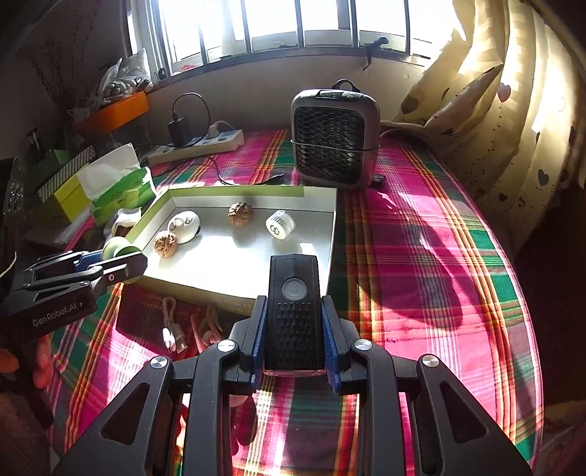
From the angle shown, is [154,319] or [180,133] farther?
[180,133]

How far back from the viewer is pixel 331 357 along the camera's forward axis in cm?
7.7

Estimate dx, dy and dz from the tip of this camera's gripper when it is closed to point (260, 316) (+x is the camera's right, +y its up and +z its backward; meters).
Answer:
(-0.015, 0.004, 0.032)

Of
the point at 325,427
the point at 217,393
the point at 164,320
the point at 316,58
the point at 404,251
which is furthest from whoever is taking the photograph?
the point at 316,58

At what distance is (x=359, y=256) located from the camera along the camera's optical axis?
21.7 centimetres

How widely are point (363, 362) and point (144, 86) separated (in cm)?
81.9

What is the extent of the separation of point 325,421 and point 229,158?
436 millimetres

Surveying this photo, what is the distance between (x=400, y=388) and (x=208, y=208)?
297mm

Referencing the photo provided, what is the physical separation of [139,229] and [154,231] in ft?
0.092

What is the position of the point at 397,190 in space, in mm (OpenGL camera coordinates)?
(153, 79, -292)

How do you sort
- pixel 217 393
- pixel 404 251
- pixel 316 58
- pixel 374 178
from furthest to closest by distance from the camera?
pixel 316 58 → pixel 374 178 → pixel 404 251 → pixel 217 393

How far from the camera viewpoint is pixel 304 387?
0.457 feet

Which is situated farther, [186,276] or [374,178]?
[374,178]

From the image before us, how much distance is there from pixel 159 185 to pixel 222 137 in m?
0.174

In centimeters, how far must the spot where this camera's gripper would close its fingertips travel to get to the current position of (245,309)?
5.7

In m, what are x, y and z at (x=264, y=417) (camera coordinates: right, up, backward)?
(-0.019, -0.121, -0.125)

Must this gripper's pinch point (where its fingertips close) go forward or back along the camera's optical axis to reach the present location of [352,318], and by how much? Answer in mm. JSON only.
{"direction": "forward", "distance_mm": 44}

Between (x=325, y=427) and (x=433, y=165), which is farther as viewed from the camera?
(x=433, y=165)

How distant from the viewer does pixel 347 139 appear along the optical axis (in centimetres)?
23.7

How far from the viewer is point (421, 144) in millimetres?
421

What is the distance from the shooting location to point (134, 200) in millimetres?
315

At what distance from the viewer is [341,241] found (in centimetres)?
23.3

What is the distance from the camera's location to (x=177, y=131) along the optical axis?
1.419 feet

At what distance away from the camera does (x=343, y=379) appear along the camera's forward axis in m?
0.066

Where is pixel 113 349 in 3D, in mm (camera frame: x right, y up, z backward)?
(-182, -107, -160)

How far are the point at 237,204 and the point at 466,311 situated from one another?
10.57 inches

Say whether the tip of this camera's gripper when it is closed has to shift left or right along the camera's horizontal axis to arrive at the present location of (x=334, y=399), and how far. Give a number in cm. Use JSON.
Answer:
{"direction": "right", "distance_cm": 3.0}
